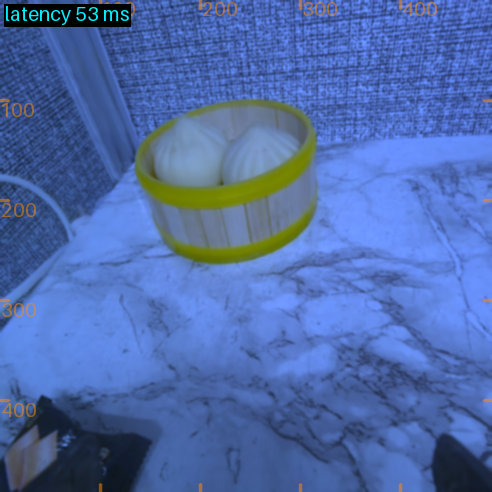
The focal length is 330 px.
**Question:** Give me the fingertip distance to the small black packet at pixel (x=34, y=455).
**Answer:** ~14.3cm

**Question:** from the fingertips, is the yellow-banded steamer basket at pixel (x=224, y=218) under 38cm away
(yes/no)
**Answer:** yes

